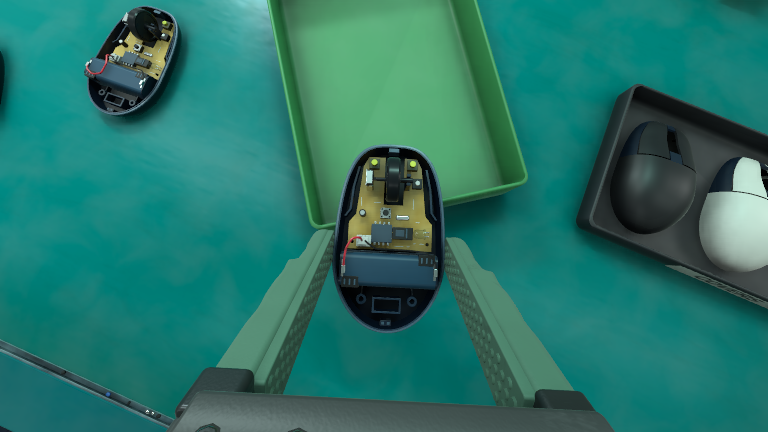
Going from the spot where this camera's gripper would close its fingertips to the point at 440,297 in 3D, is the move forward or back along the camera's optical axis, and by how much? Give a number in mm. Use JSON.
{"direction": "forward", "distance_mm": 76}

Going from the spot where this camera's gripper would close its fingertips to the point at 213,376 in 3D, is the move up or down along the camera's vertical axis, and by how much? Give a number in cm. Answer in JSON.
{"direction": "down", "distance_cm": 2.0}

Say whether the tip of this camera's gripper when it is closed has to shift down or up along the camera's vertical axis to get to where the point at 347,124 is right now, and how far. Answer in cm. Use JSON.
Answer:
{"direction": "up", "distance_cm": 10.1}

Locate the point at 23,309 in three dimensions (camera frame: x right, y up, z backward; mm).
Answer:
(-297, -77, -234)

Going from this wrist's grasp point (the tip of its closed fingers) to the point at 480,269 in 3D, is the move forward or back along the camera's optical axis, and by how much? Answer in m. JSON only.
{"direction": "back", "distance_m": 0.038}

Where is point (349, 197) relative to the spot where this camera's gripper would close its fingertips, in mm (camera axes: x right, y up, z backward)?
(-24, 29, -6)

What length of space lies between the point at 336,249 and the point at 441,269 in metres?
0.060

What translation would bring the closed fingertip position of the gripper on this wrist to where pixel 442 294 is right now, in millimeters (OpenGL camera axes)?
(47, -49, -76)

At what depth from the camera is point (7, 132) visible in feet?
0.828

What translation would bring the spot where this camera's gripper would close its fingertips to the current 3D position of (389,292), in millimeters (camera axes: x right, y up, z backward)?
(0, -27, 1)

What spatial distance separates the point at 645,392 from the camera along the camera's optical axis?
238 millimetres

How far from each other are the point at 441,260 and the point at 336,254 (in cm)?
5.9

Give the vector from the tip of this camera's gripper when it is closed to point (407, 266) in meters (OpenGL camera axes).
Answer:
(0.010, -0.009, 0.013)

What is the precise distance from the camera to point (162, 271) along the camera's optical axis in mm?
240

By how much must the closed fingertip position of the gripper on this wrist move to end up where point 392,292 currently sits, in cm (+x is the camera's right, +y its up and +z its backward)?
(0.2, -2.7, 0.1)

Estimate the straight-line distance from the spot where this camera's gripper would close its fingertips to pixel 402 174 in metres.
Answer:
0.045

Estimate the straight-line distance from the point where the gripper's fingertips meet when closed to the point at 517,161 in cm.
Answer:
13.2

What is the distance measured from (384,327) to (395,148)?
10.3 centimetres

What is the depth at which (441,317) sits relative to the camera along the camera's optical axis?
9.50 inches

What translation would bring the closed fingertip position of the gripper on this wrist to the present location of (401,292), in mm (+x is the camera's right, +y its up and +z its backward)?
(7, -27, 1)
